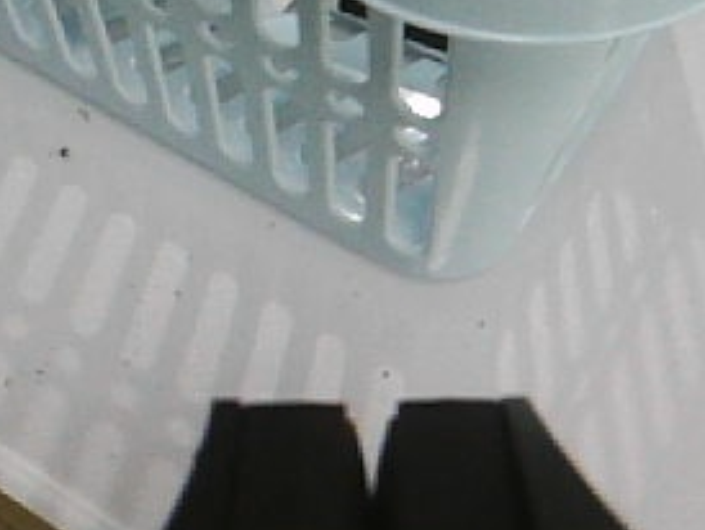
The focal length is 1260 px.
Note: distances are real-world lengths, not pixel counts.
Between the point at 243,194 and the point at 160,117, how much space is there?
38mm

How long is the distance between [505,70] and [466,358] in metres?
0.134

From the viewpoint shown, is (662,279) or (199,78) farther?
(662,279)

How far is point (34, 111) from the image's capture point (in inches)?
16.26

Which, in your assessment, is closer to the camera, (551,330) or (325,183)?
(325,183)

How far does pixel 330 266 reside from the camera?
391mm

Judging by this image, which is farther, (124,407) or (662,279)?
(662,279)

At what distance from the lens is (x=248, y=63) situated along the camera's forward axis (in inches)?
12.52

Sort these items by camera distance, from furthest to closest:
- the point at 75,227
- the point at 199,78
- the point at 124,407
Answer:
1. the point at 75,227
2. the point at 124,407
3. the point at 199,78

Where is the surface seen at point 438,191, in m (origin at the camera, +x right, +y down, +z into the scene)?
(0.022, -0.019, 0.326)

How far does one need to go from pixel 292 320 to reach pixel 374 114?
97 mm

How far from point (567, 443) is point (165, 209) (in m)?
0.141

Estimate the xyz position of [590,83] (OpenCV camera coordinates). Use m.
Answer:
(0.054, -0.041, 0.288)

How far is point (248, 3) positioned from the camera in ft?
0.957

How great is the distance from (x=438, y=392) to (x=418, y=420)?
0.865 ft

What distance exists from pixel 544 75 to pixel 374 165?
0.072 metres

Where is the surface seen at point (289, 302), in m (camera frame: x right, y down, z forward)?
(-0.019, 0.011, 0.385)

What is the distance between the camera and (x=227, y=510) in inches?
3.87

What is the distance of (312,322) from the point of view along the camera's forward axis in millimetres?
382

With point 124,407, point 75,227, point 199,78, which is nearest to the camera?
point 199,78

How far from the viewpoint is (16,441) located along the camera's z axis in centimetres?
36.2

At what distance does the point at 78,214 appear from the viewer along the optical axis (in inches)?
15.58

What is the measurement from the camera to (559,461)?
103mm
